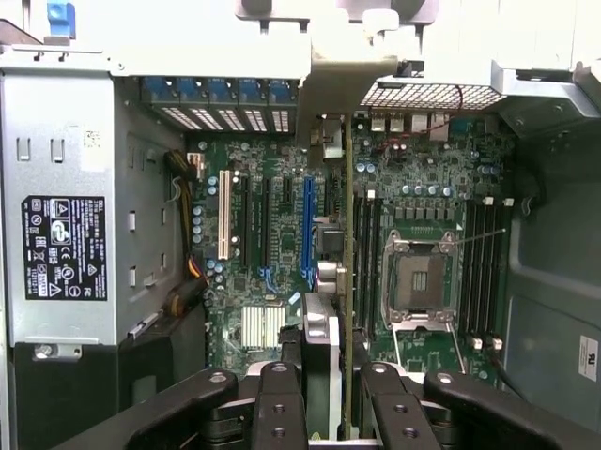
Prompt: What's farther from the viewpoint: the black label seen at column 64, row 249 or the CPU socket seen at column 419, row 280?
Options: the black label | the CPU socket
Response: the CPU socket

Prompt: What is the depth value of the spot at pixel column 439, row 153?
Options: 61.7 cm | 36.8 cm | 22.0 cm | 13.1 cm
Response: 36.8 cm

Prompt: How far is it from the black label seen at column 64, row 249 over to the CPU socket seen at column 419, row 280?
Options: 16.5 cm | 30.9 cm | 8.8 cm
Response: 30.9 cm

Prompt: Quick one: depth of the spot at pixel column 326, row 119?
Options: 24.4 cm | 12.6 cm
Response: 12.6 cm

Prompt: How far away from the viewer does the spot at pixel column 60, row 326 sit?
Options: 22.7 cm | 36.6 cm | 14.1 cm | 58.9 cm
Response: 22.7 cm

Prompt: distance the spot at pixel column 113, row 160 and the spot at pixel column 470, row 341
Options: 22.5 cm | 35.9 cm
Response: 35.9 cm

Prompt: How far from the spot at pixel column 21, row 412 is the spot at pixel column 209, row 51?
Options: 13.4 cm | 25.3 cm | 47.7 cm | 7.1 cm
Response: 25.3 cm

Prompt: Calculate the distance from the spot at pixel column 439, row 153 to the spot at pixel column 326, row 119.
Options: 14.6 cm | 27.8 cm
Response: 27.8 cm

